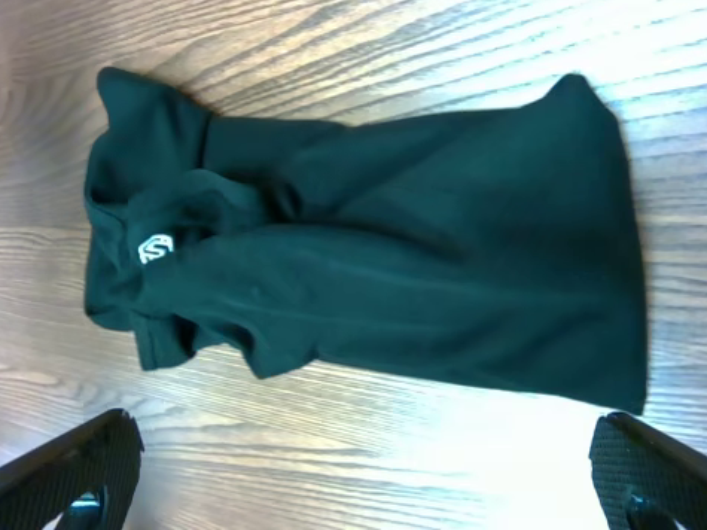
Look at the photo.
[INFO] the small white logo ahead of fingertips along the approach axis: 18.4 centimetres
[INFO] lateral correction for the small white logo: Left
